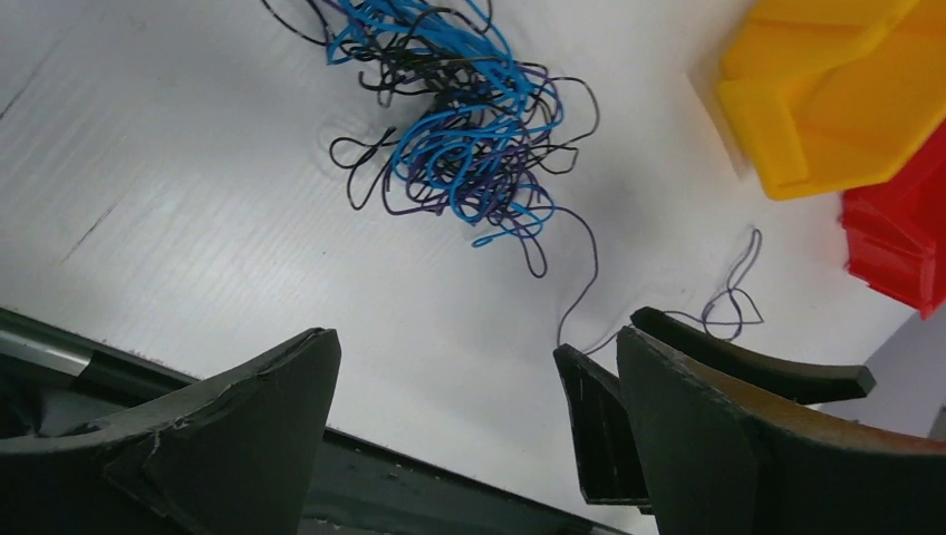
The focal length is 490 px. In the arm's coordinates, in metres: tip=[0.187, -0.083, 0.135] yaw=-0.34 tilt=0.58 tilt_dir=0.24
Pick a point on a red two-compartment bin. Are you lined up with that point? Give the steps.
Red two-compartment bin: pixel (895, 211)
Spot straight below the gripper: (363, 198)
Offset right in the picture ≈ 0.431 m
Offset up in the picture ≈ -0.078 m
Picture right, in the arm's axes = (cos(yaw), sin(yaw)) = (cos(-0.34), sin(-0.34)) = (0.943, -0.333)
Picture up, in the arm's axes = (-sin(yaw), cos(yaw)) = (0.333, 0.943)
Move = offset right * picture right + offset up * picture up = 0.431 * (0.943, -0.333) + (-0.078) * (0.333, 0.943) = (0.380, -0.217) m
Target = tip + move = (0.187, -0.083) + (0.380, -0.217) = (0.567, -0.300) m
Distance to move = sqrt(0.380^2 + (-0.217)^2) = 0.438 m
Lined up (within 0.02 m)? 0.438 >= 0.02, so no
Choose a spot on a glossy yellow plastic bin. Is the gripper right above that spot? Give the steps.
Glossy yellow plastic bin: pixel (832, 88)
Spot straight below the gripper: (363, 198)
Offset right in the picture ≈ 0.341 m
Offset up in the picture ≈ 0.022 m
Picture right, in the arm's axes = (cos(yaw), sin(yaw)) = (cos(-0.34), sin(-0.34)) = (0.943, -0.333)
Picture up, in the arm's axes = (-sin(yaw), cos(yaw)) = (0.333, 0.943)
Move = offset right * picture right + offset up * picture up = 0.341 * (0.943, -0.333) + 0.022 * (0.333, 0.943) = (0.329, -0.093) m
Target = tip + move = (0.187, -0.083) + (0.329, -0.093) = (0.516, -0.176) m
Distance to move = sqrt(0.329^2 + (-0.093)^2) = 0.342 m
Lined up (within 0.02 m)? 0.342 >= 0.02, so no
